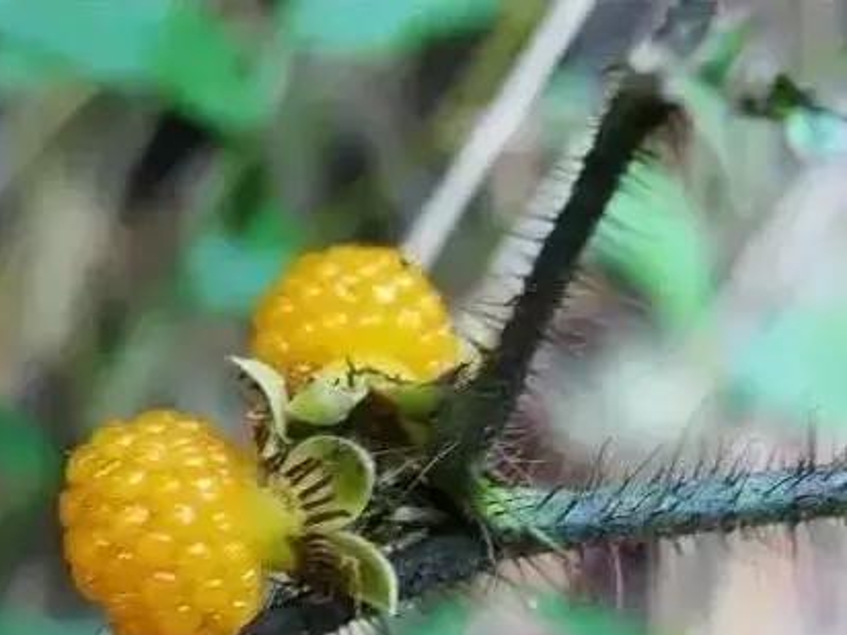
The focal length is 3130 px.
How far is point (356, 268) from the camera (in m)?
0.169
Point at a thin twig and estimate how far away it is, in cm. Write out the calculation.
Position in the image: (547, 280)
Edges: (440, 486), (654, 75)
Size in pixels = sqrt((654 - 440)^2 + (486 - 75)^2) = 463 px
Real size ≈ 2.2 cm
Distance = focal length * real size / size in pixels = 3130 * 2.2 / 463 = 14.9 cm
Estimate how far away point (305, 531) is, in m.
0.165
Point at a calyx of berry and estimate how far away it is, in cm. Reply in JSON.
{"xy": [334, 395], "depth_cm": 16.3}
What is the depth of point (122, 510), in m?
0.162
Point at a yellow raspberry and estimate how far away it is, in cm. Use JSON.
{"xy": [171, 533], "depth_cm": 16.2}
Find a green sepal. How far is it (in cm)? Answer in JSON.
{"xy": [336, 477], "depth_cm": 16.4}
